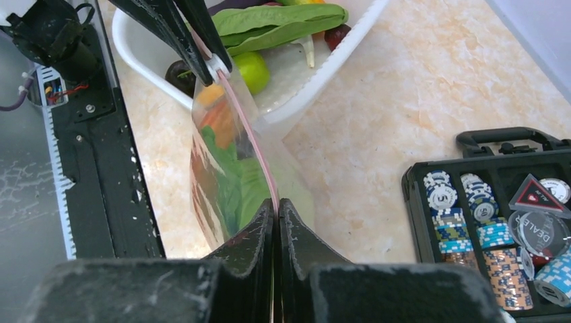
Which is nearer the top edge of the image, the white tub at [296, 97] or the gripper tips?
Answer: the white tub at [296, 97]
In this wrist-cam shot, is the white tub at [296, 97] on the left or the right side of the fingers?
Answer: right
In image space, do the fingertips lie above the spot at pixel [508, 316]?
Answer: yes
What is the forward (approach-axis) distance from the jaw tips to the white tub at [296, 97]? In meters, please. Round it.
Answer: 0.19 m
